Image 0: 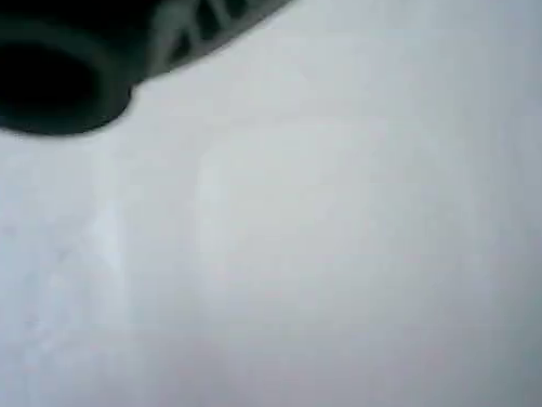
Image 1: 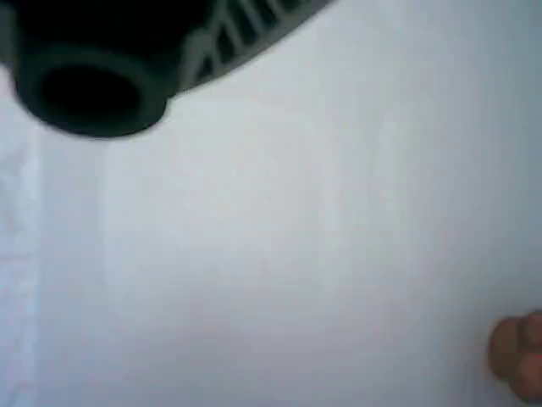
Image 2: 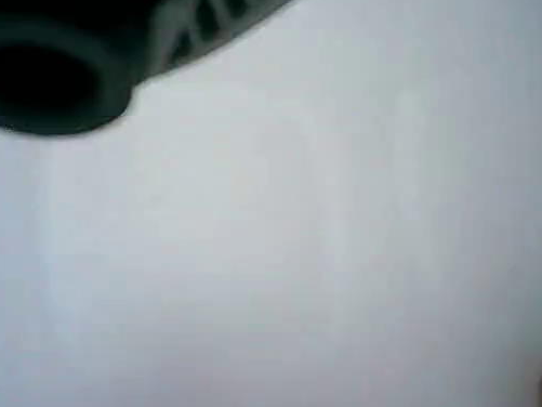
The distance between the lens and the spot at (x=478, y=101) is 0.206 meters.
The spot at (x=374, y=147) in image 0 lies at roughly 0.209 meters from the camera.
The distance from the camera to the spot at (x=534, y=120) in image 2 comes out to 0.207 meters.
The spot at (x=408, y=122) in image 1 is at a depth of 0.204 meters.
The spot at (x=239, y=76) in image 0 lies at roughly 0.201 meters from the camera.
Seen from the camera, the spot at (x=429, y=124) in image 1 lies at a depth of 0.204 meters.
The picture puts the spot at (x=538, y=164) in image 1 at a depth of 0.208 meters.
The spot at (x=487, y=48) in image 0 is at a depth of 0.201 meters.
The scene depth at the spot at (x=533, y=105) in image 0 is 0.206 meters.
